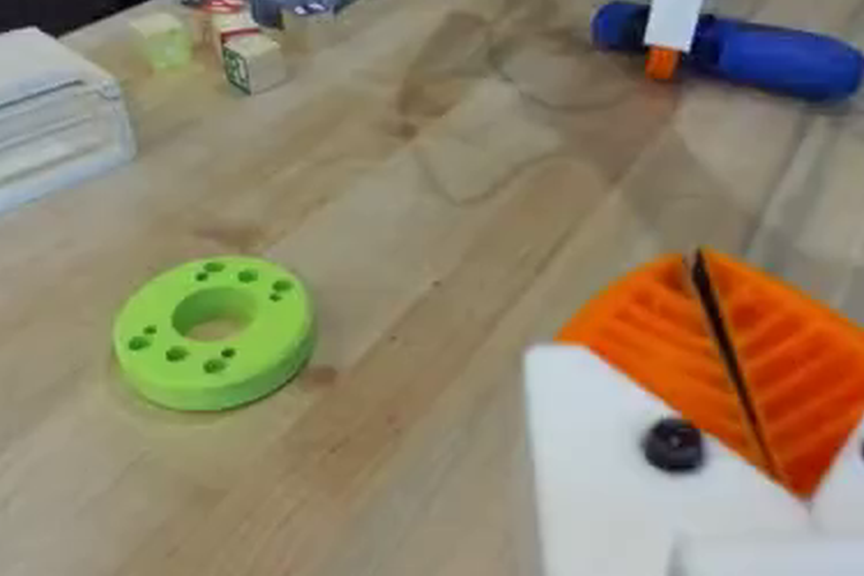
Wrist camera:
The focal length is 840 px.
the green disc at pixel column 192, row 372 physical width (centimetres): 8.5
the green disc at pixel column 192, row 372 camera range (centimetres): 35.9
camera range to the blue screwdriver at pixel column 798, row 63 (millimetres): 606
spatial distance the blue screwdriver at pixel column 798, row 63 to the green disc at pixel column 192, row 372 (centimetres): 46.6
